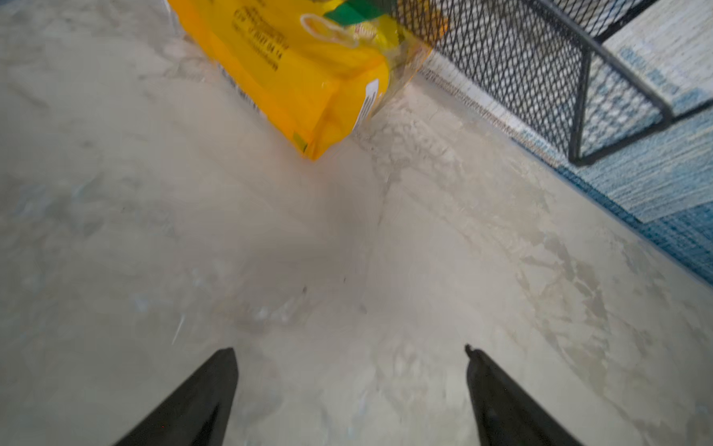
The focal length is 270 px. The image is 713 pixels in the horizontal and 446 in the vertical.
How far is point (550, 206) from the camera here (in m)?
0.270

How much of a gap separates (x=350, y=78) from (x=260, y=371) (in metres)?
0.148

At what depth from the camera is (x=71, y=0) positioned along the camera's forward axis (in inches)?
6.44

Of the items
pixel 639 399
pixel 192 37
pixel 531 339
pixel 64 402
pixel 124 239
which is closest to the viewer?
pixel 64 402

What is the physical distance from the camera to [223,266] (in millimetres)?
145

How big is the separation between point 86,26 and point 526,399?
0.284 meters

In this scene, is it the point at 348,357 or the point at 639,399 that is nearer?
the point at 348,357

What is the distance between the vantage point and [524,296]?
0.217 metres

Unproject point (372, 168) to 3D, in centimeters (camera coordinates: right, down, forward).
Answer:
(1.2, -3.9, 20.4)

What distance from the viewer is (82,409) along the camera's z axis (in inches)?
4.35

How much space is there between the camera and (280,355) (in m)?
0.140

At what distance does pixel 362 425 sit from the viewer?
14.4 centimetres

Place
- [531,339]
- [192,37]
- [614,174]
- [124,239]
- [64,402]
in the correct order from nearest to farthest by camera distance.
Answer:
[64,402] → [124,239] → [192,37] → [531,339] → [614,174]

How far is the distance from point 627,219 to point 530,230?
0.208m

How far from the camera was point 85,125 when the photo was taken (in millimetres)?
144

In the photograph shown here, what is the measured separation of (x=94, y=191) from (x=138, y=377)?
0.091 m

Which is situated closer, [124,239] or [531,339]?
[124,239]

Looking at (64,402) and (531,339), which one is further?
(531,339)

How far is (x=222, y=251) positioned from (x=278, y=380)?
0.228ft

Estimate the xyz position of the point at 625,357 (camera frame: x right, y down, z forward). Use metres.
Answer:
(0.226, 0.105, 0.235)

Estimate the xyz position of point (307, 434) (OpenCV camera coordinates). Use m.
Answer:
(-0.024, 0.096, 0.134)

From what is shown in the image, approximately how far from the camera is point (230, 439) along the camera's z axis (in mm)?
123

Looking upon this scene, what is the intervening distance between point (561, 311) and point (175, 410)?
10.49 inches
